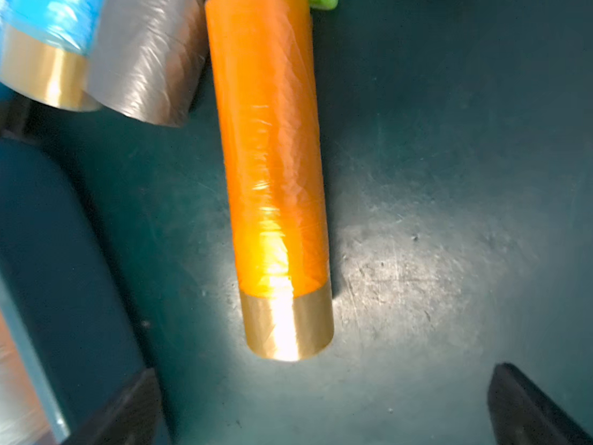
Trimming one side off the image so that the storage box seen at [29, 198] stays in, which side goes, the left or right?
Right
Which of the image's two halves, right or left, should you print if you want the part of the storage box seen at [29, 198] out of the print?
Right
